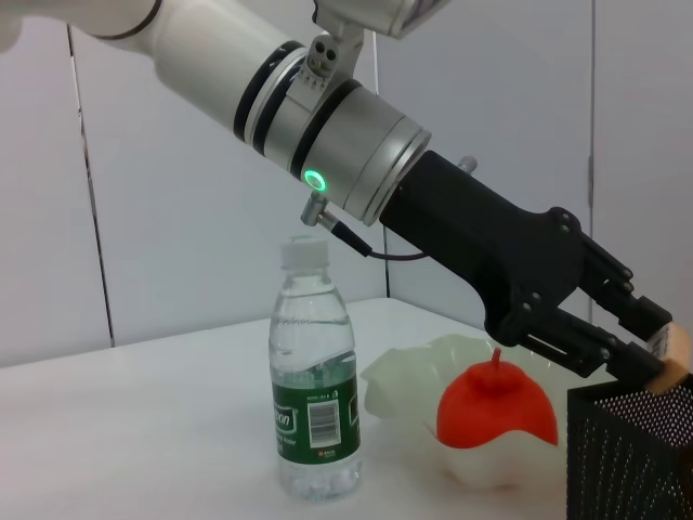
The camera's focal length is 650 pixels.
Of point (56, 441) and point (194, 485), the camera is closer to point (194, 485).
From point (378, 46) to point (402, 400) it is 581 millimetres.
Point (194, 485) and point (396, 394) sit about 168 millimetres from each other.
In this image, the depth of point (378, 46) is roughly 934 millimetres.
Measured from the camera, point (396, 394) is 530 millimetres away.
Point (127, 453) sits 545 millimetres from the camera.
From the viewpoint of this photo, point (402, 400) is 530 millimetres away.
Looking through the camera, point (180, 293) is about 882 millimetres away.
